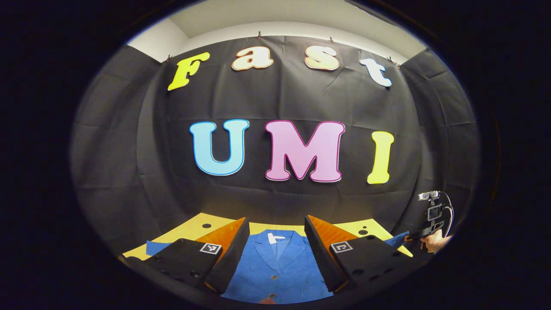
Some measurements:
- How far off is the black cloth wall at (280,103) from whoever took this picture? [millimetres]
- 562mm
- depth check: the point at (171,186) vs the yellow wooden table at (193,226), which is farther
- the point at (171,186)
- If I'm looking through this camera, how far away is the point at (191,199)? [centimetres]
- 71.0cm
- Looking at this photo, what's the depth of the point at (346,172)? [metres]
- 0.555m
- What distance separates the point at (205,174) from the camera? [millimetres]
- 653mm
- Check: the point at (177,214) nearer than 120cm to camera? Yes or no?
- yes
